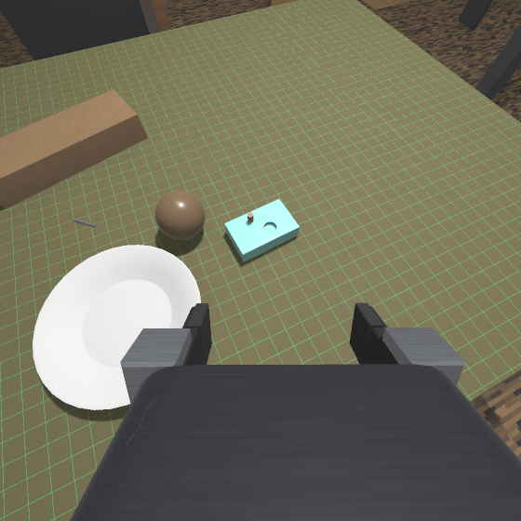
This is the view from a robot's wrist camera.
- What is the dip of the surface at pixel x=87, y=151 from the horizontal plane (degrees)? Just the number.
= 90
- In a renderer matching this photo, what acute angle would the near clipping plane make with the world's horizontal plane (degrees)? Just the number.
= 26
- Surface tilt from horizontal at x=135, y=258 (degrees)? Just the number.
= 31
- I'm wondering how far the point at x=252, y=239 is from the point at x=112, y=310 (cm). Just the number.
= 20.4
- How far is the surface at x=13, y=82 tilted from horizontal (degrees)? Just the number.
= 0
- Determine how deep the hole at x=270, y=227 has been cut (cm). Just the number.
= 0.6
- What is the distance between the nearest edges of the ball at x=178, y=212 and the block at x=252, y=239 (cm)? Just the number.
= 2.8
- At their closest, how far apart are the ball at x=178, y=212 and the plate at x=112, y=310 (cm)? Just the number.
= 2.0
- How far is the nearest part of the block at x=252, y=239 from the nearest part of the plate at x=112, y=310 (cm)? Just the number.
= 6.9
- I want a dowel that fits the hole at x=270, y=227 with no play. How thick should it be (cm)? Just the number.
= 1.8
